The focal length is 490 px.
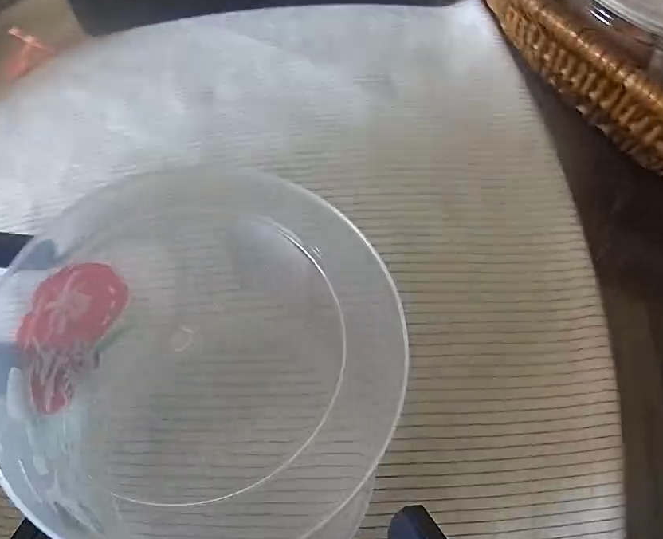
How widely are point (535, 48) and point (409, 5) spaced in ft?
0.363

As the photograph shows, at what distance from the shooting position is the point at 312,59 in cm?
29.6

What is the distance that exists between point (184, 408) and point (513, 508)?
140 mm

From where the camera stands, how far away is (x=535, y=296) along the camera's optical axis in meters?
0.213

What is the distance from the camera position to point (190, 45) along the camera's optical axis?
314 mm

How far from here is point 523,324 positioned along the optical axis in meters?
0.206

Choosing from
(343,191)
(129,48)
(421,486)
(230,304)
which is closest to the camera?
(421,486)

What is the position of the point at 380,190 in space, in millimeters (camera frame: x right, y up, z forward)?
(25, 40, 243)

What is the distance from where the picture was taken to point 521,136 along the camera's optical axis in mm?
259

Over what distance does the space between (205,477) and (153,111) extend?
22.0 cm

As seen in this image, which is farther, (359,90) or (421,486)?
(359,90)

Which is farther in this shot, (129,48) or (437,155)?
(129,48)

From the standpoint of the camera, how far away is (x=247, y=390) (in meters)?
0.189

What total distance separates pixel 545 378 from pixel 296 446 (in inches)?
4.31

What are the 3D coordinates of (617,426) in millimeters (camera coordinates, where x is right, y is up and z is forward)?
(128, -58, 180)

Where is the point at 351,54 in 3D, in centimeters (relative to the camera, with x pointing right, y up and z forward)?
(1.8, 13.9, 29.8)

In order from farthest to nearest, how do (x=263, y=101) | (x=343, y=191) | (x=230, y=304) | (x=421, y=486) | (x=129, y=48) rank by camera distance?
(x=129, y=48)
(x=263, y=101)
(x=343, y=191)
(x=230, y=304)
(x=421, y=486)

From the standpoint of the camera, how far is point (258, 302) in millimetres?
204

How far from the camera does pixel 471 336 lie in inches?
8.03

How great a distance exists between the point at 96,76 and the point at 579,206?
31.8cm

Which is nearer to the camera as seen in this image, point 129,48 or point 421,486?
point 421,486

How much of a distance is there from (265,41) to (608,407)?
11.44 inches

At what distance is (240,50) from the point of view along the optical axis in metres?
0.306
